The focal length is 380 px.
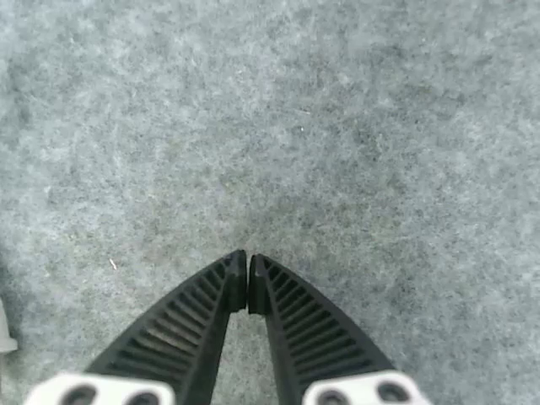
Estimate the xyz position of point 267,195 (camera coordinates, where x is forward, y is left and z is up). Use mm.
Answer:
(139, 4, 3)

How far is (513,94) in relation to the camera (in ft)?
0.46

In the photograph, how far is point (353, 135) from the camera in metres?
0.14

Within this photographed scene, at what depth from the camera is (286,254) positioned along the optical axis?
13.7 cm

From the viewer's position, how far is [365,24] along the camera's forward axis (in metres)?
0.14

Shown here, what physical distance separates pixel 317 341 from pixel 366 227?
0.191ft

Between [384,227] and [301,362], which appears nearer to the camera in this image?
[301,362]

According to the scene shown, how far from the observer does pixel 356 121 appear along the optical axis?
0.464 feet

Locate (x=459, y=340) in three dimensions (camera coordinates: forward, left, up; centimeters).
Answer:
(13.3, -6.3, -4.8)

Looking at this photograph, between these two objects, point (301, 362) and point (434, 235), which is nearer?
point (301, 362)

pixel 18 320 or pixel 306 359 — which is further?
pixel 18 320

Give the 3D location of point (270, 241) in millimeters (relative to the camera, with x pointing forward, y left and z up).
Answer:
(138, 3, -14)

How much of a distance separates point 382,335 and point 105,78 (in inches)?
5.50

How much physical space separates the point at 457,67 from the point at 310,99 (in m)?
0.06

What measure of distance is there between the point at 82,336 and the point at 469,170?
152mm

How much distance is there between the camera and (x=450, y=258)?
13.6 cm

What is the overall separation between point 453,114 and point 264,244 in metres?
0.08

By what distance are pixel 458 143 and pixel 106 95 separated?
13.3cm

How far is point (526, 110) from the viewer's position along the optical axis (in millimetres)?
140

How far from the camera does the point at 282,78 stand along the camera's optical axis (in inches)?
5.66

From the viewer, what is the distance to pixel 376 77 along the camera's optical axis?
143mm
